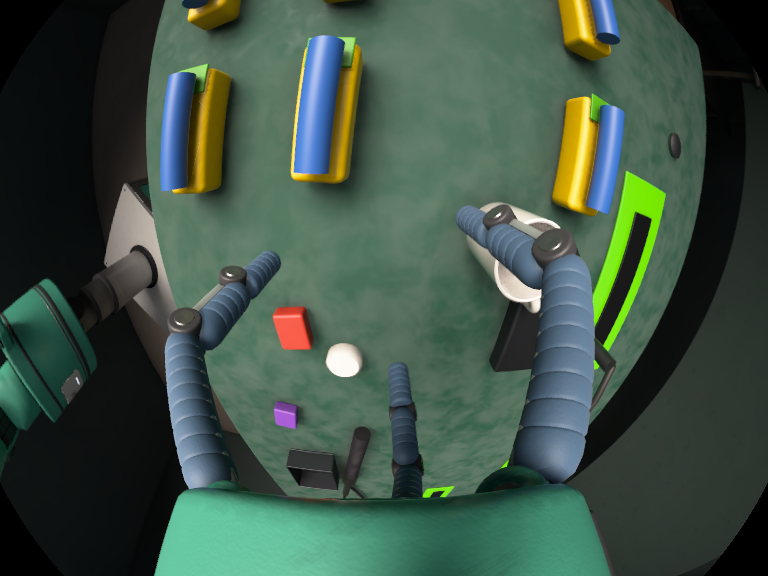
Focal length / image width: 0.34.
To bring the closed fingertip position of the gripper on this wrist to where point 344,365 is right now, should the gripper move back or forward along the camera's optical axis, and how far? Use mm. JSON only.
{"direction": "forward", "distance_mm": 158}

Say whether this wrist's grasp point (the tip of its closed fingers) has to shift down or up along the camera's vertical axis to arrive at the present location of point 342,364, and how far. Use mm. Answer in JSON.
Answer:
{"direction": "down", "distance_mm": 98}

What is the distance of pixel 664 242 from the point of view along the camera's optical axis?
261 millimetres

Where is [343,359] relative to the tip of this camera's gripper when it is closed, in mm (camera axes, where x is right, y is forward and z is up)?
(-48, 153, -90)

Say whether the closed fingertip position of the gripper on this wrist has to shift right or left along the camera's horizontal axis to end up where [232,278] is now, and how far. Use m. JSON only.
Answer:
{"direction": "left", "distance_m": 0.069}

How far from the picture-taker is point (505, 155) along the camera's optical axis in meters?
0.225

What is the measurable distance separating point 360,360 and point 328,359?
4.2cm

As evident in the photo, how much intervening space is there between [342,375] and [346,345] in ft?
0.145

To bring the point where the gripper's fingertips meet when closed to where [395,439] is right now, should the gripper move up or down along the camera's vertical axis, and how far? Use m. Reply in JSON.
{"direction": "down", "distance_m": 0.090}

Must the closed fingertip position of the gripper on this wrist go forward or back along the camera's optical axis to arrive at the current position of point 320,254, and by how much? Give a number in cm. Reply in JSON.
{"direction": "forward", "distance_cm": 10.8}

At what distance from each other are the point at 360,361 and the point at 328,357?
0.042m

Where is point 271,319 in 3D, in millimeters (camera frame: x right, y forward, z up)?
(-146, 314, -41)

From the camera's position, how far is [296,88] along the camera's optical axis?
0.625 ft

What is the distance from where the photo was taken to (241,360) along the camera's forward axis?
0.351m

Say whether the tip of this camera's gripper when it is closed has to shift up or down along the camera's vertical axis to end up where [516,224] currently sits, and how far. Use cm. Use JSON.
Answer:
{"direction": "up", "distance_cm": 2.7}

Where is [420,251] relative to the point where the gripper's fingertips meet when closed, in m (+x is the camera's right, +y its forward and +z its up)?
(0.043, 0.108, 0.041)

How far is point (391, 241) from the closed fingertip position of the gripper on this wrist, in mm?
115

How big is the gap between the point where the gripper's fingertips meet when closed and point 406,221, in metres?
0.119

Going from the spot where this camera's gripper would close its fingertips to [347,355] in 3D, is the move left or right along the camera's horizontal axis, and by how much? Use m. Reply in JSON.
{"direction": "left", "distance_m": 0.042}

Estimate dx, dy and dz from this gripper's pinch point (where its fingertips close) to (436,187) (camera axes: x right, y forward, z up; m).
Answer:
(0.057, 0.076, 0.102)
